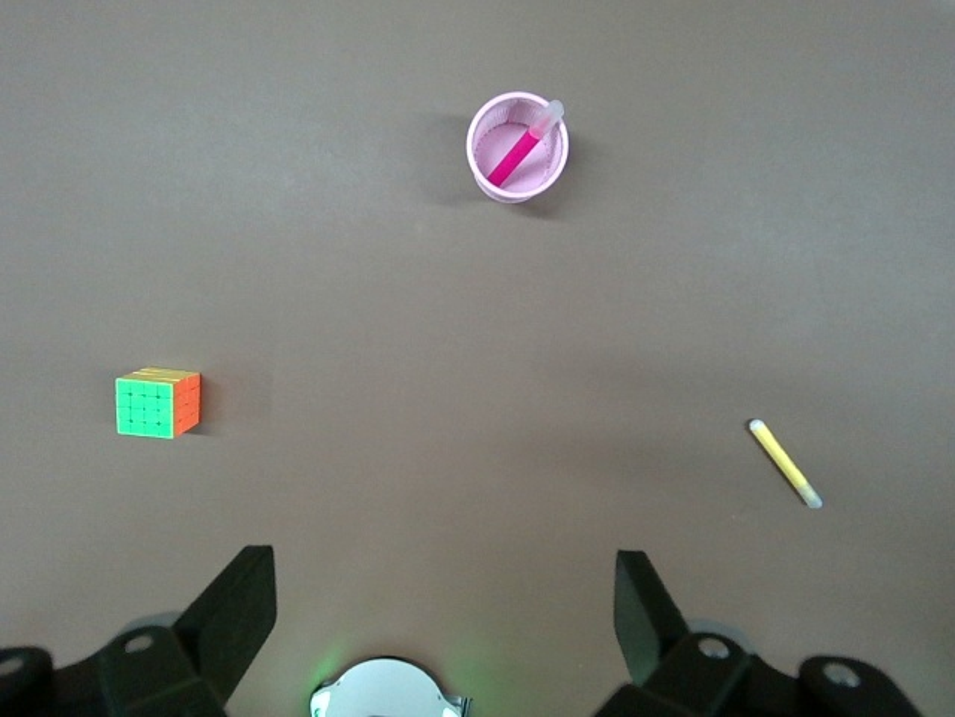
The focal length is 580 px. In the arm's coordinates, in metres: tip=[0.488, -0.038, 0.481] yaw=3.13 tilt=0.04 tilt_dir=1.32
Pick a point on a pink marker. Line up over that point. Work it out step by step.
Pink marker: pixel (552, 112)
Where the gripper would land: (477, 366)
Offset right in the image: about 0.071 m
Offset up in the image: about 0.234 m
Image right, in the arm's axes = (cos(yaw), sin(yaw)) = (cos(3.13), sin(3.13)) = (-1.000, 0.012)
Image up, in the arm's axes = (-sin(yaw), cos(yaw)) = (-0.012, -1.000)
Move = offset right * image right + offset up * image up = 0.071 * (-1.000, 0.012) + 0.234 * (-0.012, -1.000) = (-0.074, -0.233) m
Goal = tip + move = (0.488, -0.038) + (-0.074, -0.233) = (0.414, -0.271) m
Length of the move = sqrt((-0.074)^2 + (-0.233)^2) = 0.244 m
Lined up to begin with (within 0.02 m)? 0.244 >= 0.02, so no
